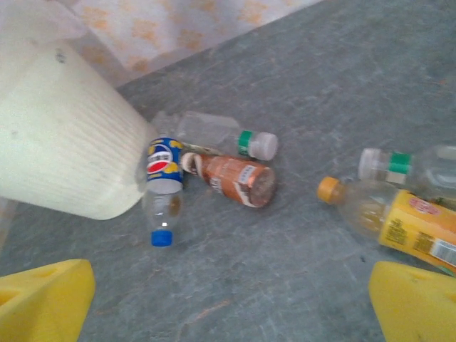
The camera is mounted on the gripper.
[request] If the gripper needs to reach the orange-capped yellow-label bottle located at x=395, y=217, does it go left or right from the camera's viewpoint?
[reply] right
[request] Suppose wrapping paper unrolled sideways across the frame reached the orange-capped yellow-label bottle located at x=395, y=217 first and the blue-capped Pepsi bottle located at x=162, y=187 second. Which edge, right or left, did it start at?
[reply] right
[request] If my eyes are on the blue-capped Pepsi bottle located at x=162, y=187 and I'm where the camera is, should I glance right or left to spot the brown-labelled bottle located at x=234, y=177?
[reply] right
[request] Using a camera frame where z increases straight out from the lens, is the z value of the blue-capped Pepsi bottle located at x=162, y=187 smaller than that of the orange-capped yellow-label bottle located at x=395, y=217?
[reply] no
